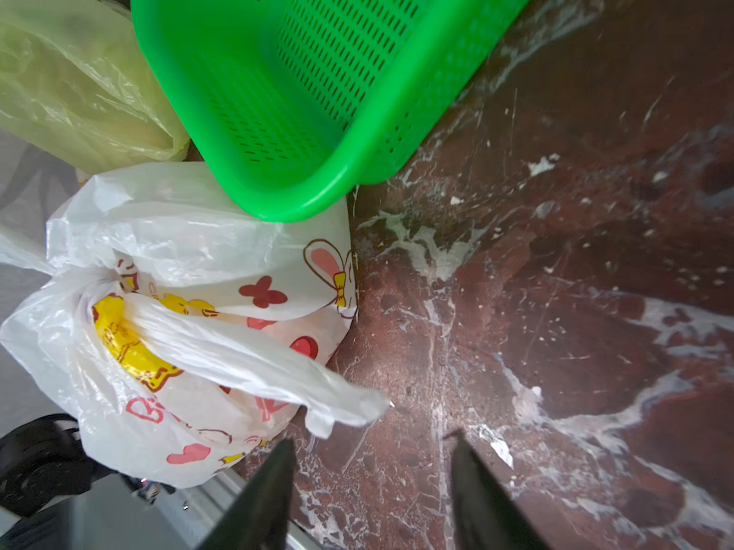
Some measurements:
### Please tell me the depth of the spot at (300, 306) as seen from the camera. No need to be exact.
I'd say 197 mm.

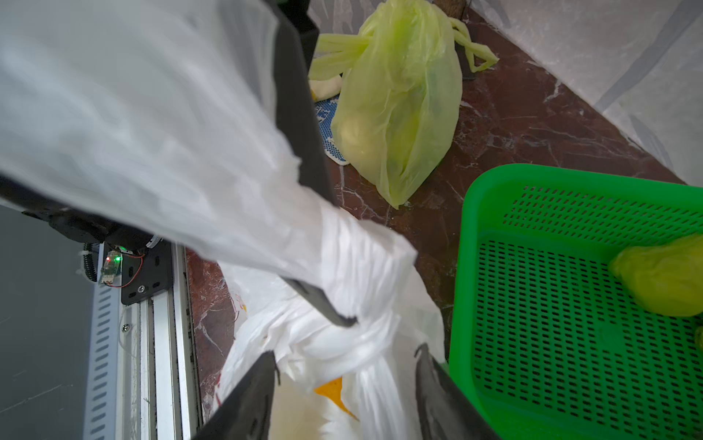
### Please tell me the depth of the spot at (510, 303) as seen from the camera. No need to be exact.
I'd say 308 mm.

